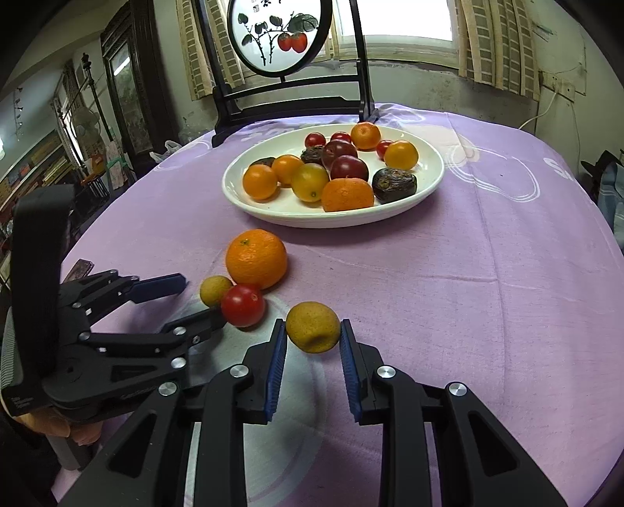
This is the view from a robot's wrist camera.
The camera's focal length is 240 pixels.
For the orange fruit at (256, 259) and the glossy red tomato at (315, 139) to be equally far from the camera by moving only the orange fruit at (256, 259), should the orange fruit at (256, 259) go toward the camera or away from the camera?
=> away from the camera
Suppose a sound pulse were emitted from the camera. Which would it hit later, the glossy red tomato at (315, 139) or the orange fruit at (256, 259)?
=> the glossy red tomato
